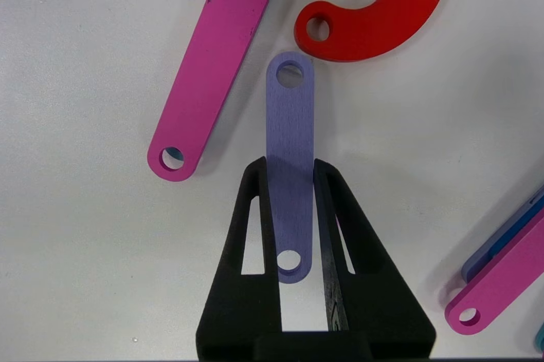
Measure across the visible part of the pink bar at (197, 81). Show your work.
True span: about 2.0 cm
Endpoints: (177, 73), (227, 94)
Span in pixels = sqrt((227 - 177)^2 + (94 - 73)^2) = 54 px
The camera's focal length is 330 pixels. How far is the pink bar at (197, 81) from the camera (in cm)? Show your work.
Distance from the camera = focal length * true span / span in pixels = 330 * 2.0 / 54 = 12.2 cm
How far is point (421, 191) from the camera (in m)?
0.145
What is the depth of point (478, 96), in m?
0.135
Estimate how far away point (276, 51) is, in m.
0.130
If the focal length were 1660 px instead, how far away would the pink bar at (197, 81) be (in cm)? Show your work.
Distance from the camera = focal length * true span / span in pixels = 1660 * 2.0 / 54 = 61.5 cm
